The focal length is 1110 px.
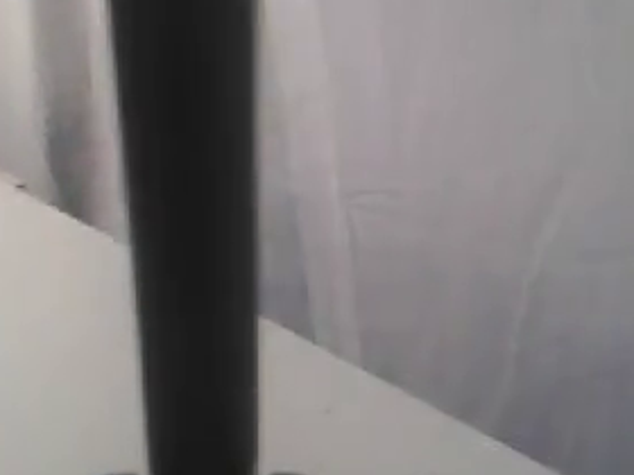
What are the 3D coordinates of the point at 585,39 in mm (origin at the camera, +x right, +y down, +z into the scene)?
(156, -116, 687)

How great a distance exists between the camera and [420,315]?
88.8cm

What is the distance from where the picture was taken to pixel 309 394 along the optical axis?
77.4 cm

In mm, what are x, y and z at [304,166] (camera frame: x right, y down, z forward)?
(-11, -60, 951)

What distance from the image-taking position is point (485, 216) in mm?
797

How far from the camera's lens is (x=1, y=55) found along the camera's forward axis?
1.41 metres

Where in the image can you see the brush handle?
(177, 136)

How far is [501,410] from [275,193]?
0.29 meters

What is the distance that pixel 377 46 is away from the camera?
2.732ft

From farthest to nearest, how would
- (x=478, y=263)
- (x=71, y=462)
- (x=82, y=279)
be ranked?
(x=82, y=279) > (x=478, y=263) > (x=71, y=462)

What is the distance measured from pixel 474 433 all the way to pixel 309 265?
307mm

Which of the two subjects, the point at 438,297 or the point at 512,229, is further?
the point at 438,297

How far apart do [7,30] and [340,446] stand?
0.86 m

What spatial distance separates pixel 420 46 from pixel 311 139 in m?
0.16

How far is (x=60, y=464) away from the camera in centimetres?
71.3

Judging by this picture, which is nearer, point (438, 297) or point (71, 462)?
point (71, 462)

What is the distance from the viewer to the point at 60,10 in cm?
123.3

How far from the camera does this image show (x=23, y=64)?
53.50 inches
